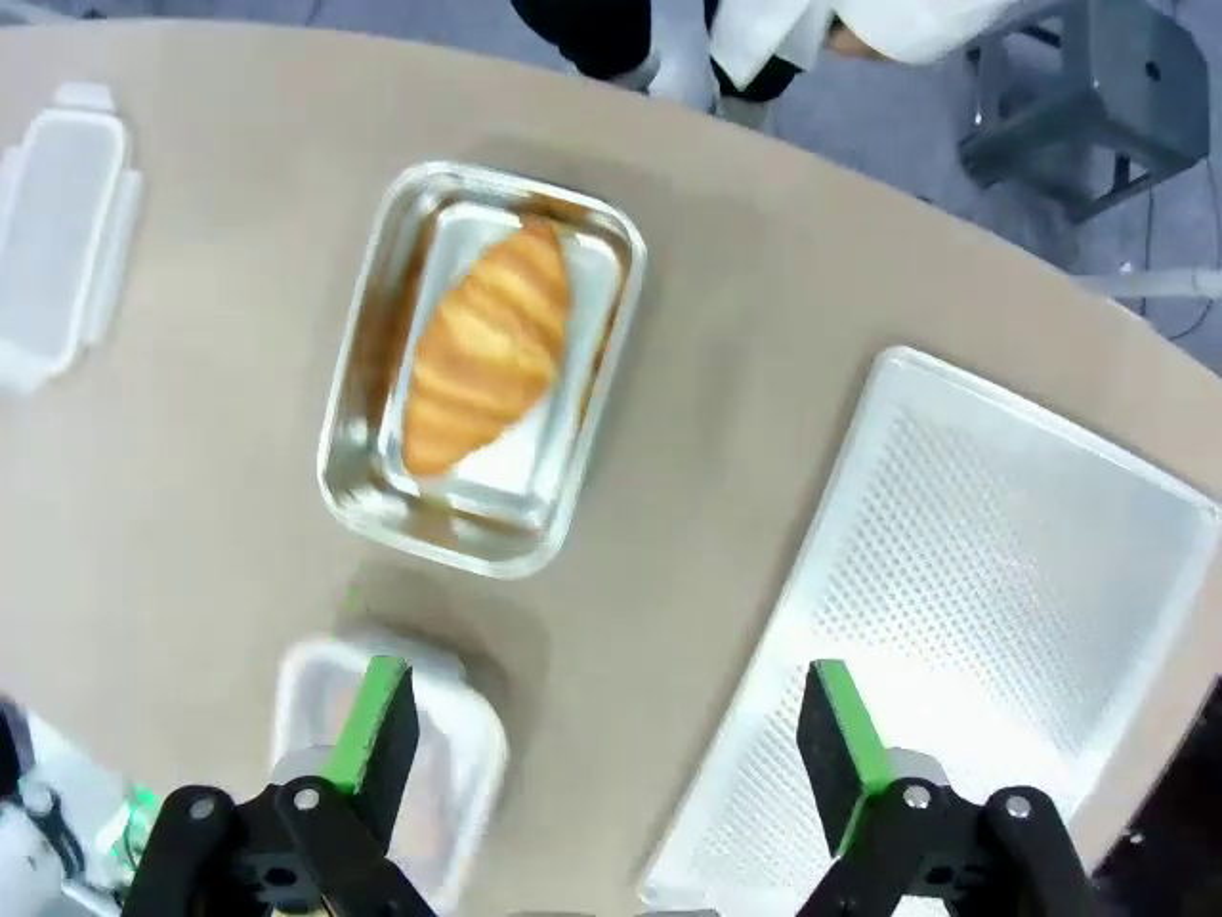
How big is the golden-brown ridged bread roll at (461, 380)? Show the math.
Real size ≈ 12.3 cm
Opposite edges: (402, 446), (565, 265)
Size in pixels = √((565 − 402)² + (446 − 265)²) = 244 px
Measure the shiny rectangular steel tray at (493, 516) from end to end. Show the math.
Real size ≈ 18.7 cm
Opposite edges: (419, 555), (530, 179)
Size in pixels = √((530 − 419)² + (555 − 179)²) = 392 px
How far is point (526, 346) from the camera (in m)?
0.32
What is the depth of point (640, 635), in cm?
39.8
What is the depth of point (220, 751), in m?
0.44
